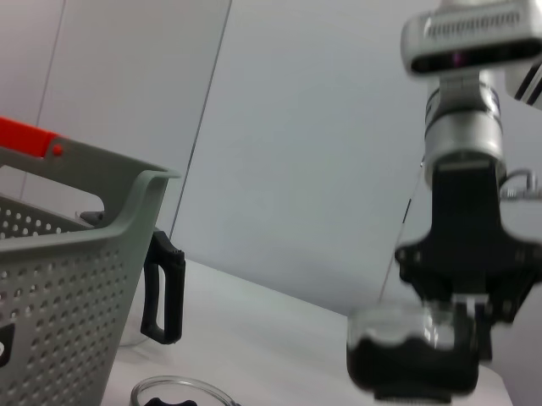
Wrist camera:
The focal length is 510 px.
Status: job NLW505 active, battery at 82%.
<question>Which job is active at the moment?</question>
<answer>Job NLW505.</answer>
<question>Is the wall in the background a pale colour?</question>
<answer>Yes, it's pale.</answer>
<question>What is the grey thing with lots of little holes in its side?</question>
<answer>It's a plastic basket.</answer>
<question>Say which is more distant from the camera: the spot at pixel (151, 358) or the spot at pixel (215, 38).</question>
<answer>The spot at pixel (215, 38).</answer>
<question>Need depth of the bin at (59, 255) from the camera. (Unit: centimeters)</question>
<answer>About 26.1 centimeters.</answer>
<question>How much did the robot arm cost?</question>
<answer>The photo can't tell me that.</answer>
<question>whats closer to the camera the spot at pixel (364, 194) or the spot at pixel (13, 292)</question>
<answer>The spot at pixel (13, 292).</answer>
